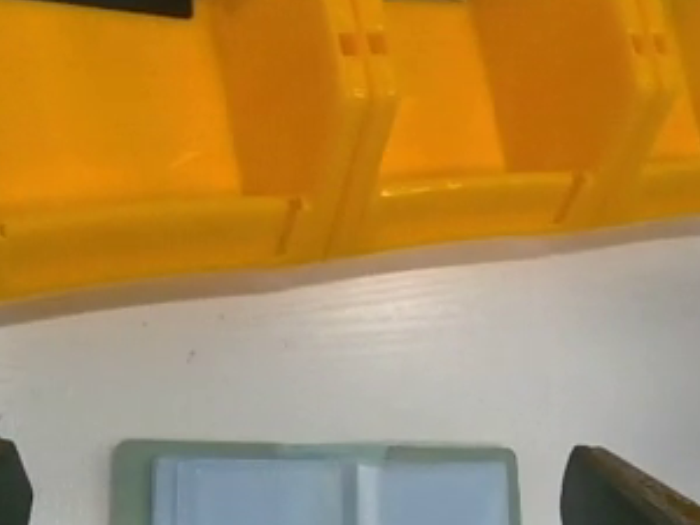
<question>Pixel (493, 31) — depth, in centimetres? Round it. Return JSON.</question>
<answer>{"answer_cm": 43}</answer>
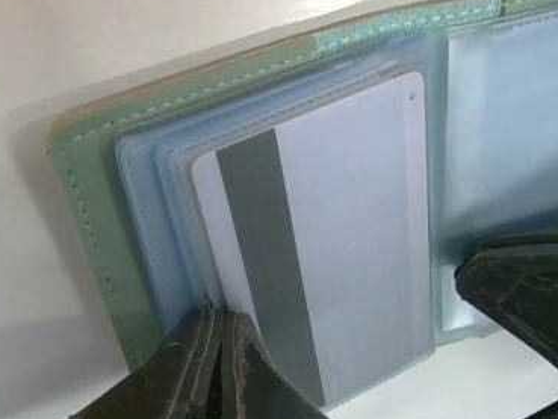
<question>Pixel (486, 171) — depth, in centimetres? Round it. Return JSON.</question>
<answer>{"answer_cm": 17}</answer>
